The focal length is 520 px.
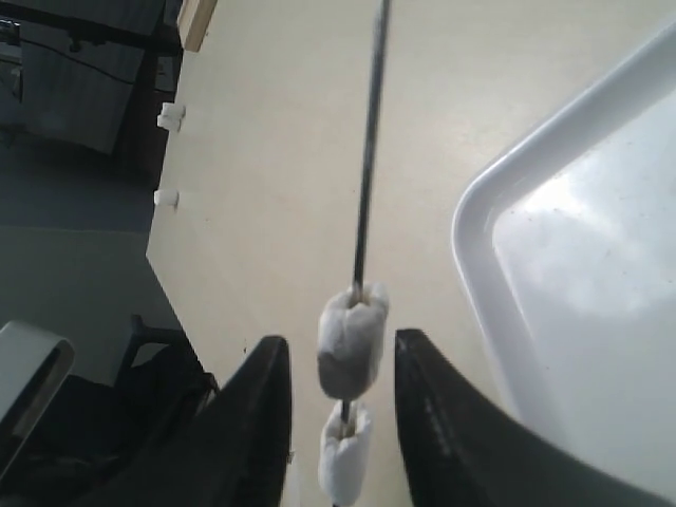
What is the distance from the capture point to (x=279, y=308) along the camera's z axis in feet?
1.317

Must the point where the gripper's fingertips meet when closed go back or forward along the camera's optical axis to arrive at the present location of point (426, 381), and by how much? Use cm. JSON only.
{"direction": "back", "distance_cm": 2.9}

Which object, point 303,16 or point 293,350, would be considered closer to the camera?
point 293,350

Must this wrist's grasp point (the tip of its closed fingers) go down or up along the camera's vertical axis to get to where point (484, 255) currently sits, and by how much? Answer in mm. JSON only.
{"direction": "up", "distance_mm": 23}

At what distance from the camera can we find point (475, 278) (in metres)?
0.233

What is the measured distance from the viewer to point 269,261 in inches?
16.65

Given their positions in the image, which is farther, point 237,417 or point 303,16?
point 303,16

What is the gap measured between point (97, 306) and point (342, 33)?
1.202 metres

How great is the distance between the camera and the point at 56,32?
4.120 ft

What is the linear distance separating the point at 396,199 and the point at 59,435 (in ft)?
2.175

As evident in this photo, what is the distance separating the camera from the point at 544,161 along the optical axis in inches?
8.42

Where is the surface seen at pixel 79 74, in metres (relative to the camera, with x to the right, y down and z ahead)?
(-0.721, -0.441, 1.475)

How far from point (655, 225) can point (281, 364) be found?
0.143m

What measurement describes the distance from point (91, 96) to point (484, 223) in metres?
1.560

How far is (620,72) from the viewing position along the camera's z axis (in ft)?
0.612

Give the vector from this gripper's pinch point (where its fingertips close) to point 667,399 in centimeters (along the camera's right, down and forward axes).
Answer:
(10.5, 2.1, 4.9)

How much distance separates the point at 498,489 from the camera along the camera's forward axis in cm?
6.1

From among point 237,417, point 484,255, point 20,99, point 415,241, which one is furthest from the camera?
point 20,99

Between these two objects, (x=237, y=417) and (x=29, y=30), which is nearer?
(x=237, y=417)

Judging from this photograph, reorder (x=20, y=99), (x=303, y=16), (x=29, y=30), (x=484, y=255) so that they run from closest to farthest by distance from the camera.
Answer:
(x=484, y=255) < (x=303, y=16) < (x=29, y=30) < (x=20, y=99)

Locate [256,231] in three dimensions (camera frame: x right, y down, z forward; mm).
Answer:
(-70, 0, 451)

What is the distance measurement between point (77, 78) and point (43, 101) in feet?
0.439

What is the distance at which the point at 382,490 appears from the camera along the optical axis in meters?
0.284

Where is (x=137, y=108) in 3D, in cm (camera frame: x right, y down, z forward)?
(-58.7, -36.4, 154.9)

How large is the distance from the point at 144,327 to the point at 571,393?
88.4cm

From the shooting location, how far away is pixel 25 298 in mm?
1276

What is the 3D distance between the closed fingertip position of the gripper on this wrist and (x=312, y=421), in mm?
247
